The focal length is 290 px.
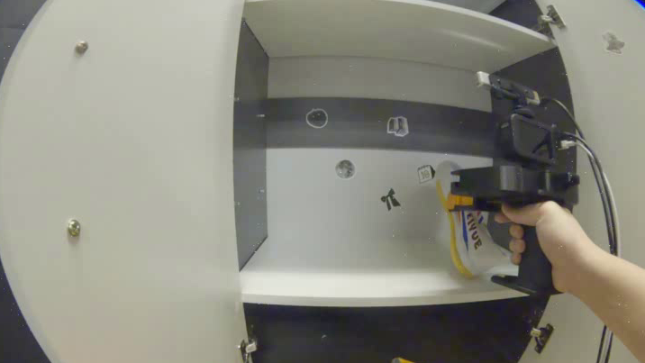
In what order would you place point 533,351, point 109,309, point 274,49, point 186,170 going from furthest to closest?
point 274,49 → point 533,351 → point 186,170 → point 109,309

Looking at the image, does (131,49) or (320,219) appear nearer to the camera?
(131,49)

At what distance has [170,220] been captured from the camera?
6.79 inches

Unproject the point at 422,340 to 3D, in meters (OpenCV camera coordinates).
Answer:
(0.199, 0.336, 0.449)

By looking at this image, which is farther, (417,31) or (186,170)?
(417,31)

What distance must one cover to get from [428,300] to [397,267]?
10.6 cm

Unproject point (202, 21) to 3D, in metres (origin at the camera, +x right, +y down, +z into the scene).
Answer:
(-0.099, -0.165, 0.198)

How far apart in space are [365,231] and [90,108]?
510 millimetres

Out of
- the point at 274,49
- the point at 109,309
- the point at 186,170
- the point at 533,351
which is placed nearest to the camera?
the point at 109,309

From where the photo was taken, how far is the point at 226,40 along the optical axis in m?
0.256

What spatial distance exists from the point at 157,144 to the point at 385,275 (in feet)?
1.073

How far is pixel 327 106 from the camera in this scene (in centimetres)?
52.8

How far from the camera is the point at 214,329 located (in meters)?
0.219

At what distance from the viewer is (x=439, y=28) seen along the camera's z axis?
14.98 inches

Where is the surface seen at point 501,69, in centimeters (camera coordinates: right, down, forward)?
(37.0, -28.3, 47.4)

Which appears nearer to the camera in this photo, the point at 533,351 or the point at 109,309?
the point at 109,309

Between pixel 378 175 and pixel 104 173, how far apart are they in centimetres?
47.4

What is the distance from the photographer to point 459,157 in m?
0.526

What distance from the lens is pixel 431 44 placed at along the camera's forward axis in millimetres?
442

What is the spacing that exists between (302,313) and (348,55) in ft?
2.013

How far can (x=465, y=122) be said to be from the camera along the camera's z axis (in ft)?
1.703

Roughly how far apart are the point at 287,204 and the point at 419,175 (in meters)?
0.261

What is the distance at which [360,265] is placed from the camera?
1.319 ft
